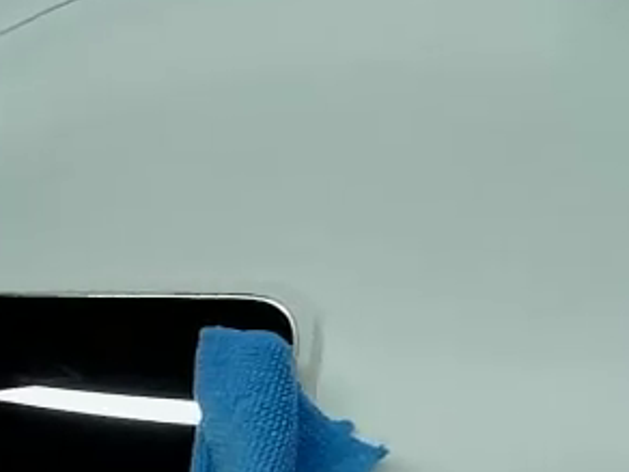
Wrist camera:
Operator: What's the distance to the crumpled blue microfibre cleaning cloth from the camera position?
Robot: 9.6 cm
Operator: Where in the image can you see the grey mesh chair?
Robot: This image doesn't seem to have a grey mesh chair in it.
